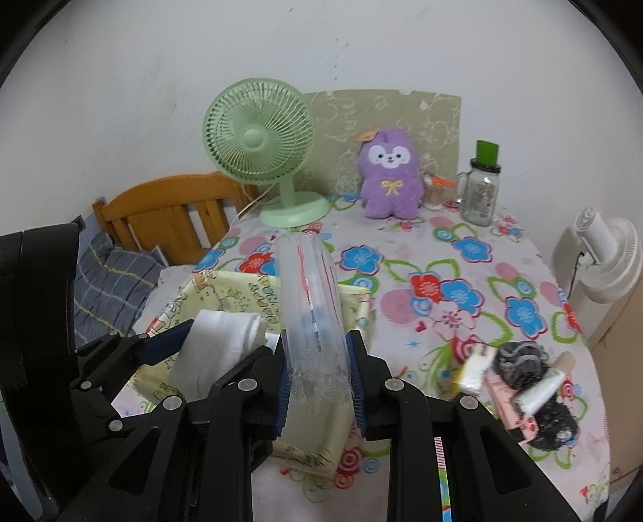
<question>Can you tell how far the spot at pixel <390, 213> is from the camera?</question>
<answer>around 50.3cm</answer>
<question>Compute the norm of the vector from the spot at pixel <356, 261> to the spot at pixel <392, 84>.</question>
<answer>around 43.6cm</answer>
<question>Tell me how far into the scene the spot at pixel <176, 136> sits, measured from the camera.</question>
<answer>around 59.7cm</answer>
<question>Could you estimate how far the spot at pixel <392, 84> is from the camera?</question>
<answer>around 43.2cm</answer>
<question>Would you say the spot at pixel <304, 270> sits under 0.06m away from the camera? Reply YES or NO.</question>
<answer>NO</answer>
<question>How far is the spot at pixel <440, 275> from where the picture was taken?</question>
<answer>around 35.7cm</answer>
